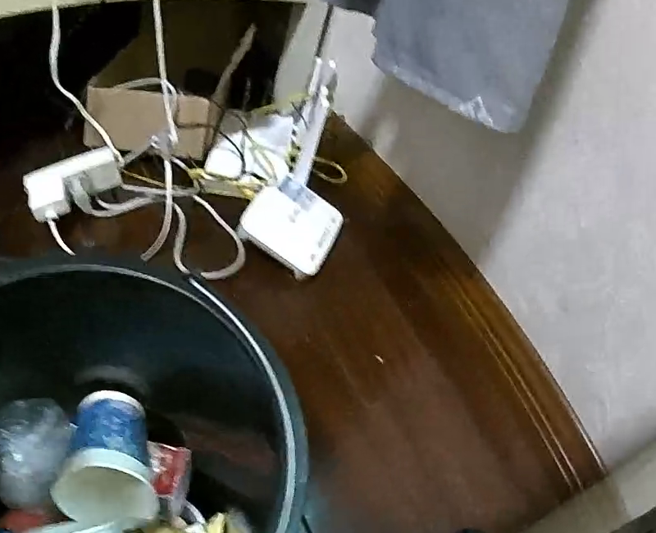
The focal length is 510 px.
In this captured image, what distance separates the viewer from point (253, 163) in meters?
0.763

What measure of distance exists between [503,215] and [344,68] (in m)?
0.394

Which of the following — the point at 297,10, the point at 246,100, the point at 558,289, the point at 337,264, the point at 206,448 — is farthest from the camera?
the point at 246,100

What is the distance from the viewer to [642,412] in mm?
455

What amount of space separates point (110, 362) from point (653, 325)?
0.508 m

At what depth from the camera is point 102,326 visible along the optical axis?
31.6 cm

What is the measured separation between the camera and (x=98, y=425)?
31.0cm

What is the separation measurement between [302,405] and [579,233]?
1.199 ft

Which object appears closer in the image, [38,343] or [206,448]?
[38,343]

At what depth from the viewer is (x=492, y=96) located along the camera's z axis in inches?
14.94

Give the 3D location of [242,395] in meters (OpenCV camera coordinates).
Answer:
(-0.050, 0.075, 0.284)

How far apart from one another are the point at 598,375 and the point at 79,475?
52.7cm

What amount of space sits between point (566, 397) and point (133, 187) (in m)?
0.637

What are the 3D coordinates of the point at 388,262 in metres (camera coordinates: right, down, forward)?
(0.088, -0.007, 0.735)

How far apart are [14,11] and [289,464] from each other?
0.676 meters

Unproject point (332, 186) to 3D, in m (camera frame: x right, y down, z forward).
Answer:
(0.010, -0.133, 0.829)

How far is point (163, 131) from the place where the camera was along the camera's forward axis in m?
0.708

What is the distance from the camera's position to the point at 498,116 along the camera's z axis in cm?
38.6

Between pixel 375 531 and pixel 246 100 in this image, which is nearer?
pixel 375 531

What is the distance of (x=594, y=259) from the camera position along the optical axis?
19.61 inches

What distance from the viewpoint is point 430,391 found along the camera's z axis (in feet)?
1.950

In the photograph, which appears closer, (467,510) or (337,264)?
(467,510)

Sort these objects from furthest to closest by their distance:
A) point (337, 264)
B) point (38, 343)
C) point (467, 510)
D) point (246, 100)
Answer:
point (246, 100) → point (337, 264) → point (467, 510) → point (38, 343)
